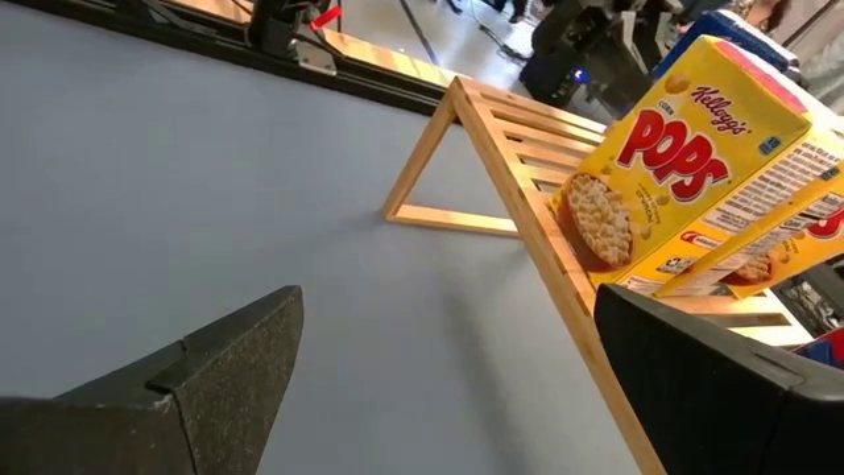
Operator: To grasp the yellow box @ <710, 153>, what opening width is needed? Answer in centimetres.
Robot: 8.0 centimetres.
